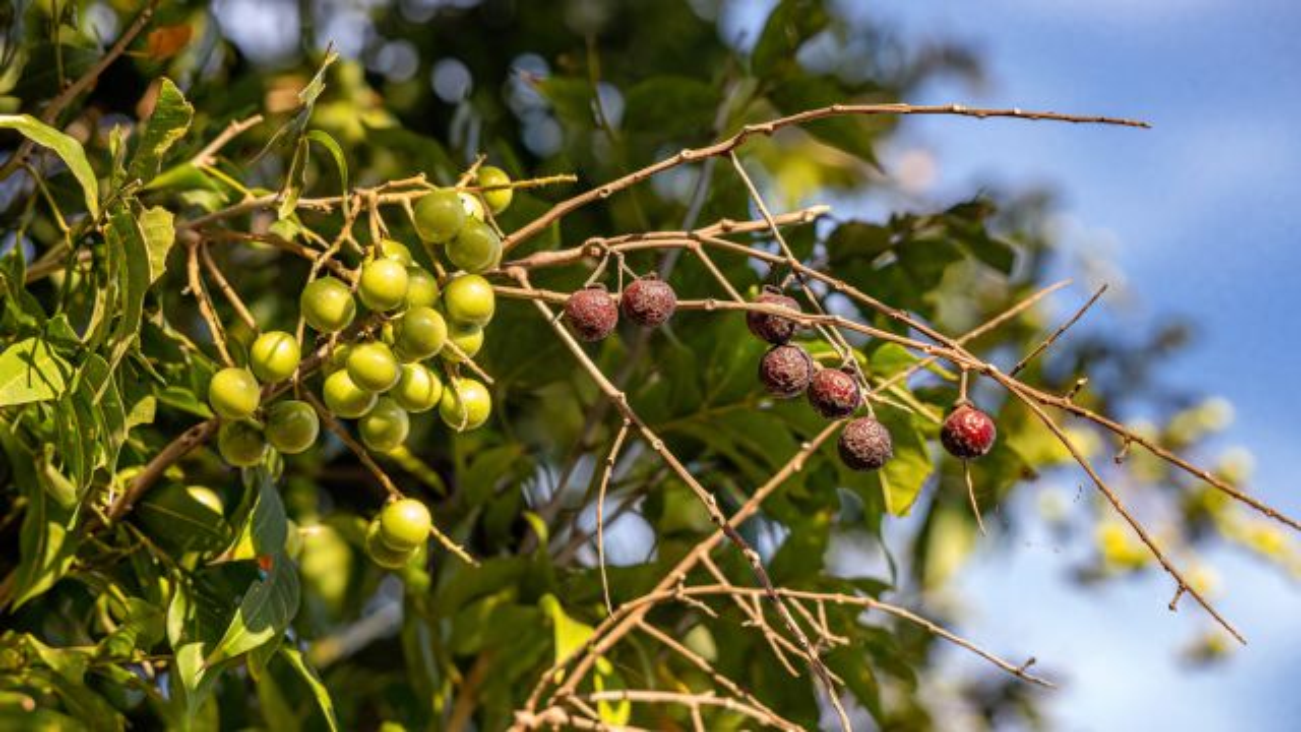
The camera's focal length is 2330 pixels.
The twig at pixel column 1058, row 332, length end to end? No need to be exact. Roughly 5 centimetres.
Depth estimate for the fruit bunch at pixel column 379, row 350, please. No need to be exact. Roughly 80 centimetres.
Range to the twig at pixel column 1058, row 332? No need to be exact. Roughly 83 centimetres.
